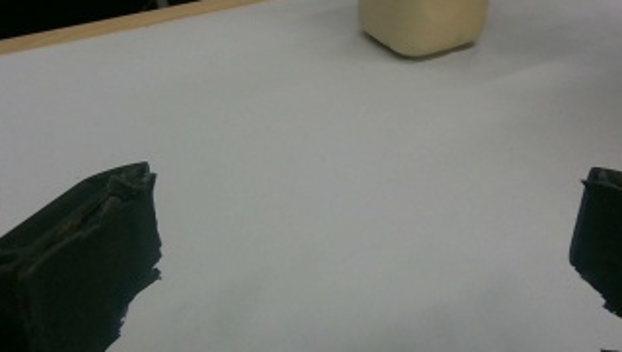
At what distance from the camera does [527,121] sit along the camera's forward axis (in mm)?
255

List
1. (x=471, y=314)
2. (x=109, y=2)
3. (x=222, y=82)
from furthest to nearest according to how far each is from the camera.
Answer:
(x=109, y=2), (x=222, y=82), (x=471, y=314)

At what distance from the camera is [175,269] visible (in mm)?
186

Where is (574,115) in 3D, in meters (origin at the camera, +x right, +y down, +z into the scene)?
(0.165, -0.038, 0.257)

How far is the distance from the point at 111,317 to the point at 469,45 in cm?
33.2

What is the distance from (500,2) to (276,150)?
29.7cm

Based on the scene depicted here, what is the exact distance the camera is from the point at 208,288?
7.01 inches

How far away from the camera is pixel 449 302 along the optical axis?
16.8 cm

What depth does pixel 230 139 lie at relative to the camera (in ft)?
0.836

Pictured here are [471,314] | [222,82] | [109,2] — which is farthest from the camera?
[109,2]

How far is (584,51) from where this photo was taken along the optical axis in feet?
1.042

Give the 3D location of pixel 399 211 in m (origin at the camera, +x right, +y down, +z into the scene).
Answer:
(0.043, 0.017, 0.205)

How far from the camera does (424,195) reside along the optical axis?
21.2cm

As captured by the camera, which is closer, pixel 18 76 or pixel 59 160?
pixel 59 160

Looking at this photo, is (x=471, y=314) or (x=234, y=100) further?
(x=234, y=100)

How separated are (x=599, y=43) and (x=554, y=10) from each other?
70 millimetres

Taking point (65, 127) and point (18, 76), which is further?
point (18, 76)

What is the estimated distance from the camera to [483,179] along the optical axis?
21.8 centimetres

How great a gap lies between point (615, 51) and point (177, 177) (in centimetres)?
33.6

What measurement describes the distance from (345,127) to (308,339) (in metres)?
0.136

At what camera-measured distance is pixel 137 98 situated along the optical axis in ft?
0.964

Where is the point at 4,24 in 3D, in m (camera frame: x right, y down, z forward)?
(-1.046, -0.519, 1.454)

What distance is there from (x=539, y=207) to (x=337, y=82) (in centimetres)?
15.7
